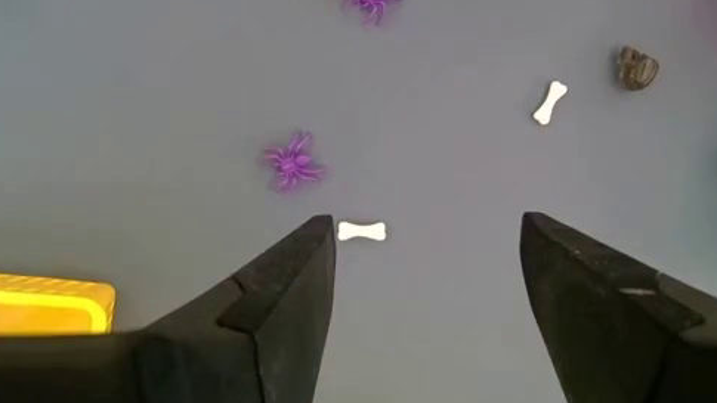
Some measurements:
> In the unaltered camera image, is the purple spider @ 296,163 to the right or left of the gripper?
Left
> Which side of the purple spider @ 296,163 do I put my fingers on to slide it farther from the gripper, left or right, in the camera view?
Right
> Viewed upside down, would the white bone @ 362,231 look lower in the photo than the purple spider @ 296,163?
No
